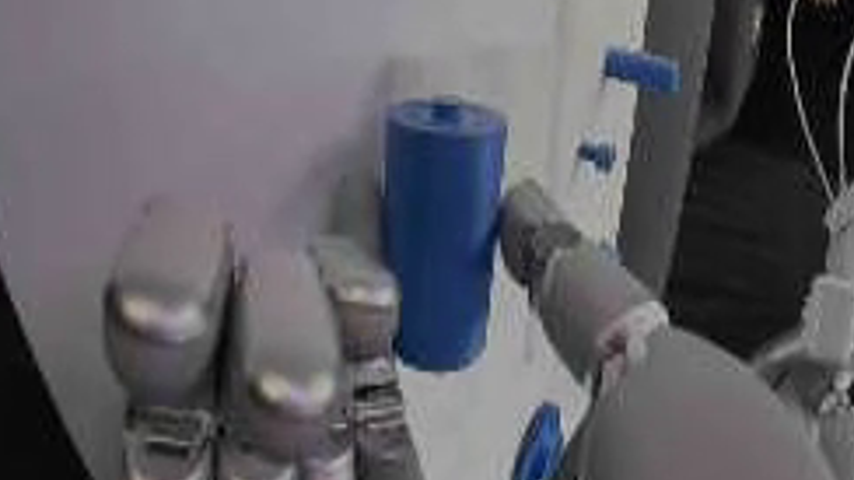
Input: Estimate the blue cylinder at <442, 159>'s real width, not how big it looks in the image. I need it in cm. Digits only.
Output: 3.3
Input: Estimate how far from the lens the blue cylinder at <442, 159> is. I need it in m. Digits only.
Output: 0.126
